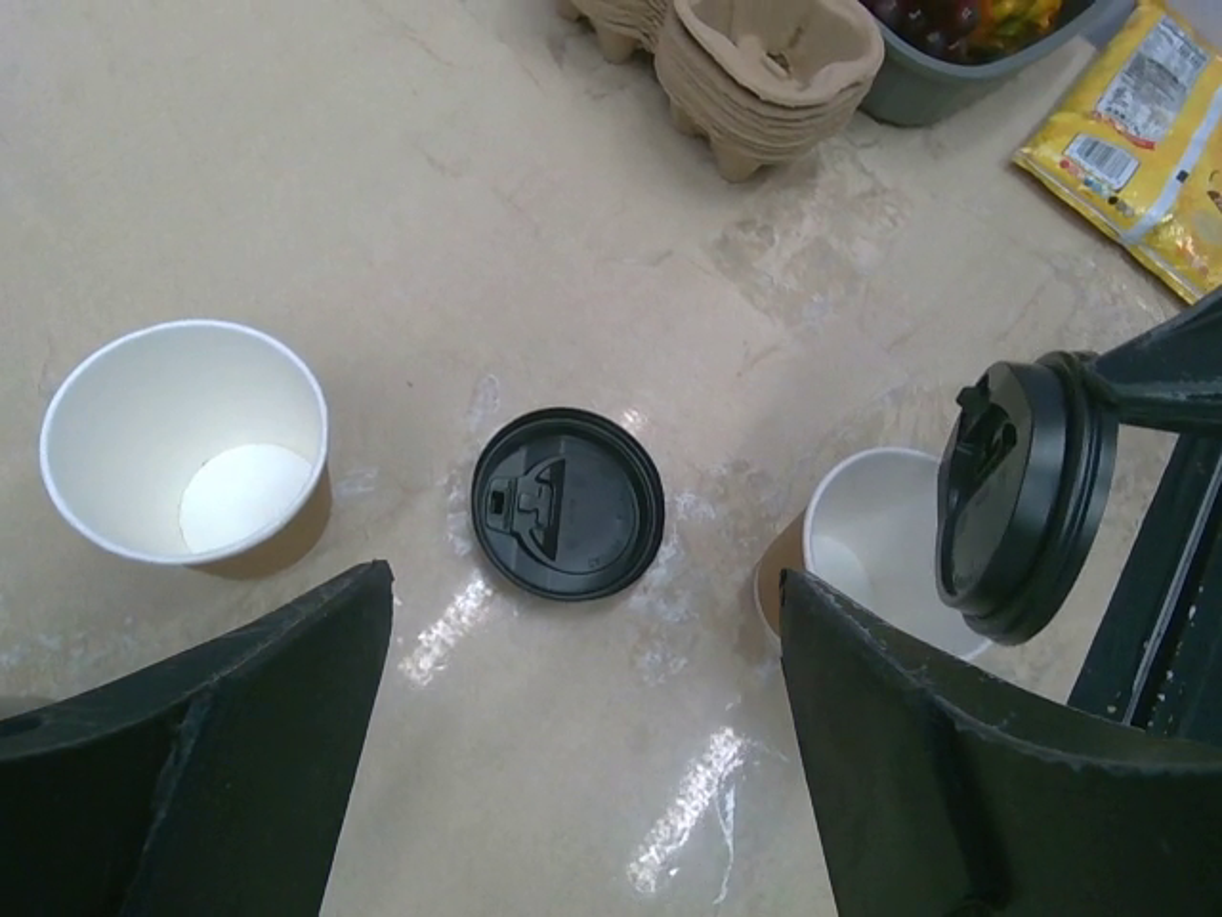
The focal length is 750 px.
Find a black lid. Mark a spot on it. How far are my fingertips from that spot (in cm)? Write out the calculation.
Where the fingertips would meet: pixel (581, 587), depth ~ 14.8 cm
Black lid: pixel (566, 491), depth ~ 35.4 cm
Forward = object depth - fingertip depth = 35.4 - 14.8 = 20.6 cm
Right of the fingertips ~ -1.9 cm
Down from the fingertips ~ -1.1 cm
Total distance = sqrt(forward**2 + right**2 + down**2) = sqrt(20.6**2 + (-1.9)**2 + (-1.1)**2) = 20.7 cm
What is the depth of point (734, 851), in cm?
32.2
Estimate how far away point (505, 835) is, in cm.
30.7
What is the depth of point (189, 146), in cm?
38.7
